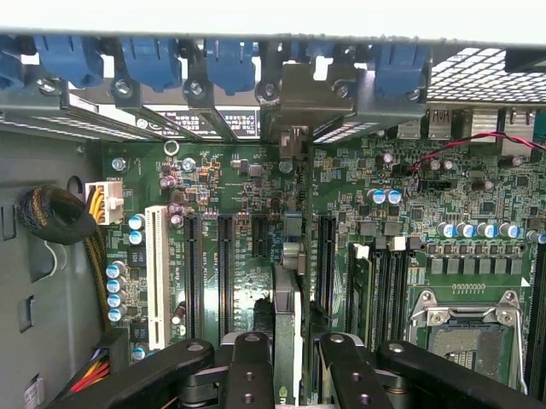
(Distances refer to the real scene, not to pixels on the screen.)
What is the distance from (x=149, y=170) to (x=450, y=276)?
20.2 cm

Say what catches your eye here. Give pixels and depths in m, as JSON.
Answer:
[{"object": "green motherboard", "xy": [208, 299], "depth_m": 0.211}]

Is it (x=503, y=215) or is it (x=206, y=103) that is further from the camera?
(x=503, y=215)

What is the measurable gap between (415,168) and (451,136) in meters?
0.029

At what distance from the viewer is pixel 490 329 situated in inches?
8.61

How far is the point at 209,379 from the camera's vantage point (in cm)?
9.2

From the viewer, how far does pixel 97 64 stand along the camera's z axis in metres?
0.085

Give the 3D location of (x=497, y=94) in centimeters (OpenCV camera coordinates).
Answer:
(10.3, -5.2, 15.2)

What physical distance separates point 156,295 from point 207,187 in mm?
71

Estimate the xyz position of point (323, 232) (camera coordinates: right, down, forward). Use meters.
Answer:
(0.032, 0.015, 0.207)

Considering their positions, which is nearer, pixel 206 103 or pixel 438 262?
pixel 206 103

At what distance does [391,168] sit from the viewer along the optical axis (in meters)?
0.207

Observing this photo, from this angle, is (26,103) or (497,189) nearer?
(26,103)

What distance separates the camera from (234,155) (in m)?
0.204

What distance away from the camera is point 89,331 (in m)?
0.199

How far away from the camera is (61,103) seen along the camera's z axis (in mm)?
93

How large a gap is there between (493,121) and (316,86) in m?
0.135

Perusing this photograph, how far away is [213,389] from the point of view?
0.304 ft
